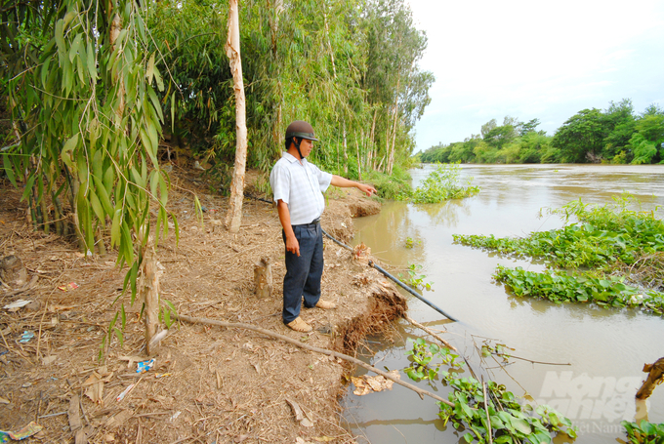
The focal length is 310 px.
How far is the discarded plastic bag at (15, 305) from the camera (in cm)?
247.3
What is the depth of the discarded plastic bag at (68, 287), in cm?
287.9
